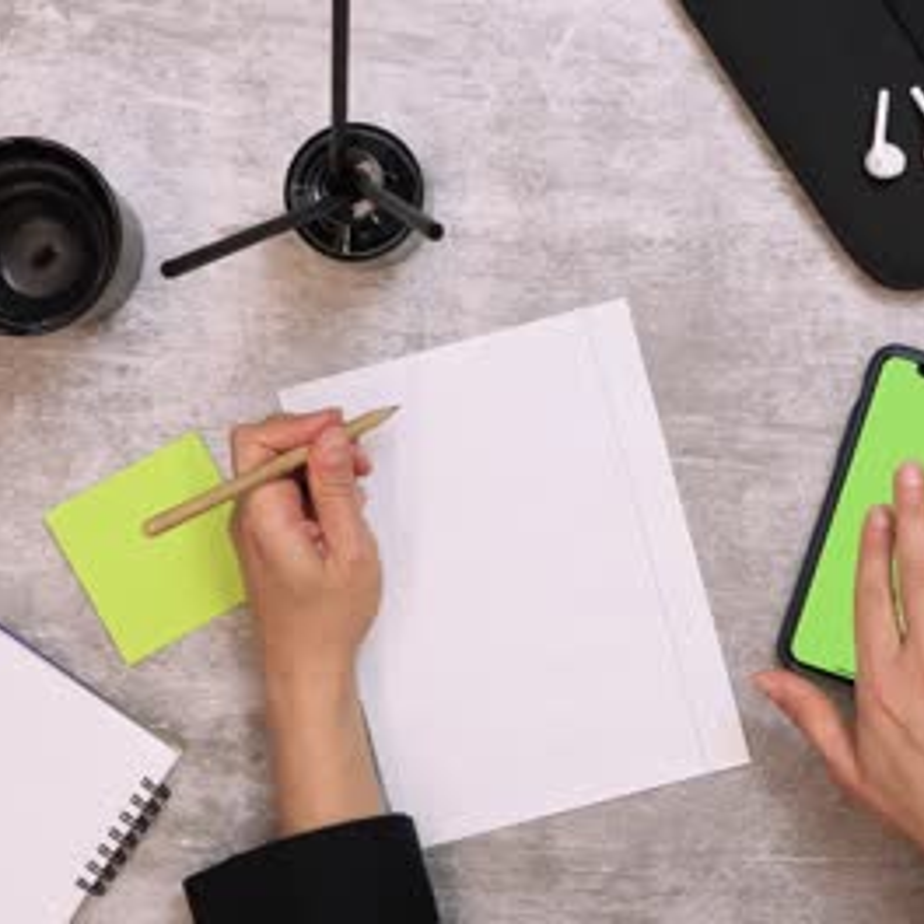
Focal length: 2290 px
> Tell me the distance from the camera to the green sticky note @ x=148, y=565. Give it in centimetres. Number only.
101.8
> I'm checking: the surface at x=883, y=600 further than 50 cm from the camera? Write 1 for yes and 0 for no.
1
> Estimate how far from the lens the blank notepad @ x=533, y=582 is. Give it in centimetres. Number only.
101.2
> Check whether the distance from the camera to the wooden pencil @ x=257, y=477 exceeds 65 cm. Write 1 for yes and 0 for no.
1
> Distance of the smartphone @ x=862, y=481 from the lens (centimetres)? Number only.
100.7
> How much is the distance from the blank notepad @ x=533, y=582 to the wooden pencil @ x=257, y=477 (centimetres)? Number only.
13.6
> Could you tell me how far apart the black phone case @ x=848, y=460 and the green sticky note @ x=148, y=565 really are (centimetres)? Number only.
31.3
